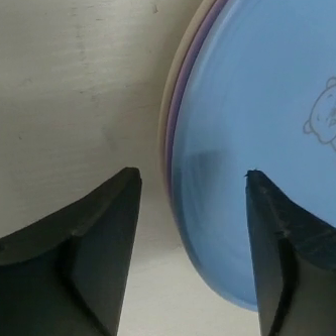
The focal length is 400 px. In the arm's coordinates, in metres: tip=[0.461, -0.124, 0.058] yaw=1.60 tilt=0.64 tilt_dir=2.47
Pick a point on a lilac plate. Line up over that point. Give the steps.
Lilac plate: at (188, 67)
Where the gripper would land: (185, 172)
Error right in the picture ~ 0.001 m
Error up in the picture ~ 0.041 m
Picture right, in the arm's axes = (cos(yaw), sin(yaw)) = (cos(1.60), sin(1.60)) = (-0.029, 1.000)
Picture up, in the arm's axes = (-sin(yaw), cos(yaw)) = (-1.000, -0.029)
Move = error right * picture right + error up * picture up = 0.001 * (-0.029, 1.000) + 0.041 * (-1.000, -0.029) = (-0.041, 0.000) m
New position = tip + move = (0.461, -0.124) + (-0.041, 0.000) = (0.420, -0.124) m
Distance to move = sqrt((-0.041)**2 + 0.000**2) = 0.041 m
Lined up already (within 0.02 m)? 0.041 >= 0.02, so no
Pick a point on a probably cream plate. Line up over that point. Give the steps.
Probably cream plate: at (168, 95)
Where the gripper would land: (185, 172)
Error right in the picture ~ -0.001 m
Error up in the picture ~ 0.027 m
Picture right, in the arm's axes = (cos(yaw), sin(yaw)) = (cos(1.60), sin(1.60)) = (-0.029, 1.000)
Picture up, in the arm's axes = (-sin(yaw), cos(yaw)) = (-1.000, -0.029)
Move = error right * picture right + error up * picture up = -0.001 * (-0.029, 1.000) + 0.027 * (-1.000, -0.029) = (-0.027, -0.002) m
New position = tip + move = (0.461, -0.124) + (-0.027, -0.002) = (0.434, -0.126) m
Distance to move = sqrt((-0.027)**2 + (-0.002)**2) = 0.027 m
Lined up already (within 0.02 m)? 0.027 >= 0.02, so no
